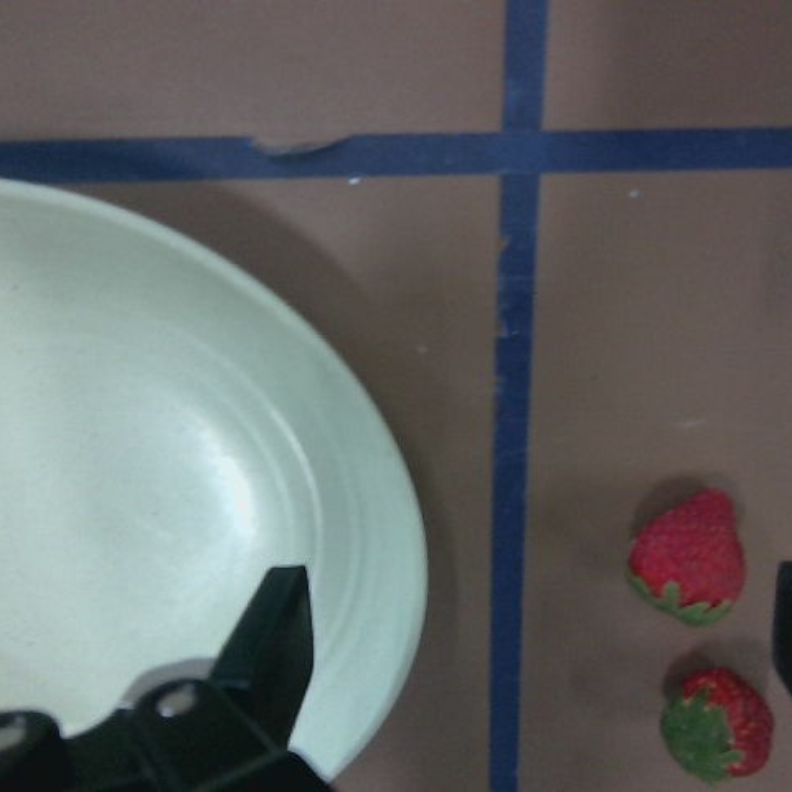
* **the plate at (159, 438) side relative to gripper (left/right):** left
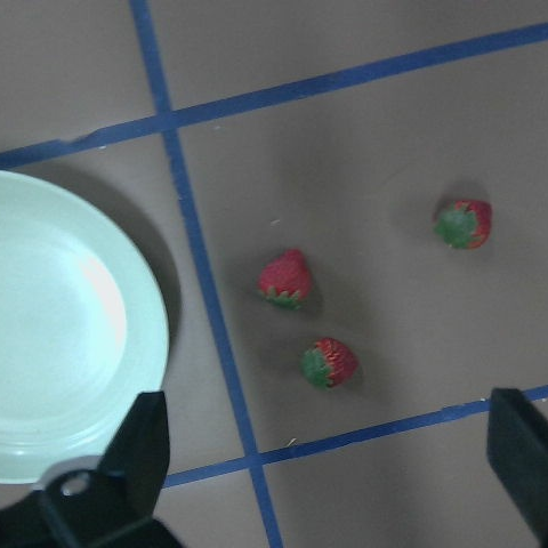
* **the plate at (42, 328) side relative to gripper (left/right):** left
